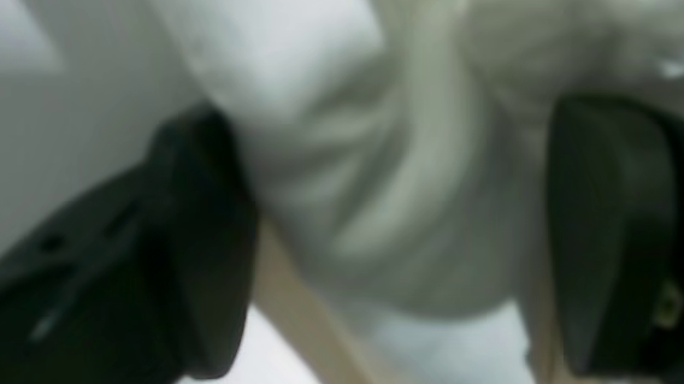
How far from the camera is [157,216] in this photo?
83 millimetres

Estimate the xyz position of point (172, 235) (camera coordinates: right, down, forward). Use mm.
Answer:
(-20, 5, 83)

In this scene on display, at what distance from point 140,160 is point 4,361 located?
0.04m

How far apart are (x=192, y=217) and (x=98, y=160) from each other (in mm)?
26

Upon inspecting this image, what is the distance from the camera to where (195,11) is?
0.10m

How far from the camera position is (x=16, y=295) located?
71mm

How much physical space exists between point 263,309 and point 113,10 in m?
0.05

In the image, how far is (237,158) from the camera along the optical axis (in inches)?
4.01

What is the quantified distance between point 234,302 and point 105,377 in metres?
0.02

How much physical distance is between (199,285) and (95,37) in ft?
0.14

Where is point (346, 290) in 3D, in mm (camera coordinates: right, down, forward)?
(1, 17, 111)

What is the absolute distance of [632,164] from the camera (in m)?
0.08

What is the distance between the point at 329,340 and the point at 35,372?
0.176 ft

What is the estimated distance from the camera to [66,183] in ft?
0.34

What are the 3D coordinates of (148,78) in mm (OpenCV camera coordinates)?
(-29, -17, 103)

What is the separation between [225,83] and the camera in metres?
0.10

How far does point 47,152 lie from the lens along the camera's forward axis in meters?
0.10

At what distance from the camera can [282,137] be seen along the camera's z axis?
102 mm
